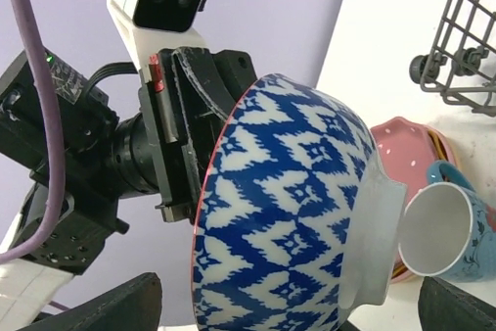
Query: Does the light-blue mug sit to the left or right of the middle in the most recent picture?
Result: Right.
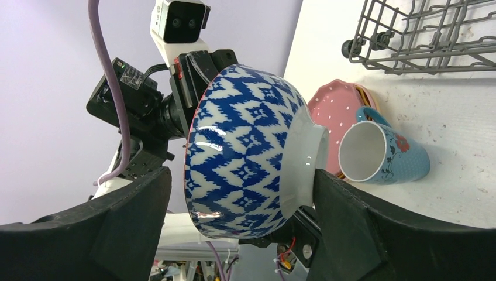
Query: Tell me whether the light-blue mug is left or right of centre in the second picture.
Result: Right.
